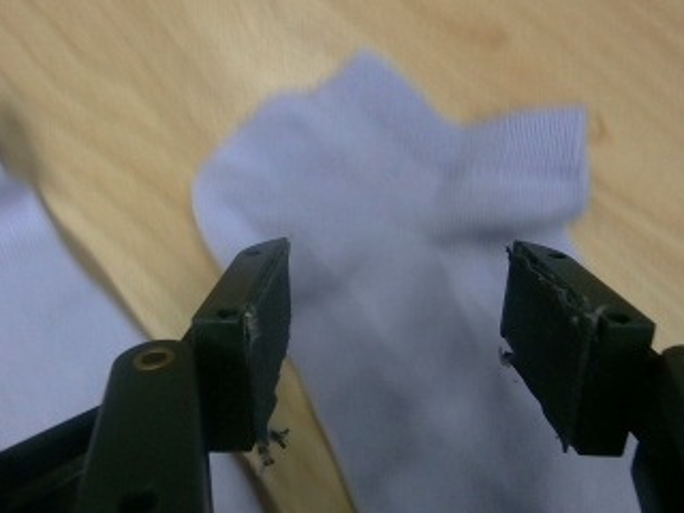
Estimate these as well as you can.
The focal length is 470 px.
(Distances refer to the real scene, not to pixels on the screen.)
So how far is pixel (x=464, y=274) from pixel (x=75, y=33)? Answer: approx. 5.0 in
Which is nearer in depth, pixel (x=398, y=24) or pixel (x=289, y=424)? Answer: pixel (x=289, y=424)
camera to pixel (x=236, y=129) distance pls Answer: approx. 5.0 in
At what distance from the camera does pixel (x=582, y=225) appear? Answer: approx. 5.1 in
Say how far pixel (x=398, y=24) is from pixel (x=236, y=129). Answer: approx. 2.4 in
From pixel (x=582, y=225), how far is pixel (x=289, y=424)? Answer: approx. 3.8 in
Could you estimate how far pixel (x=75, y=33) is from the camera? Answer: approx. 5.2 in
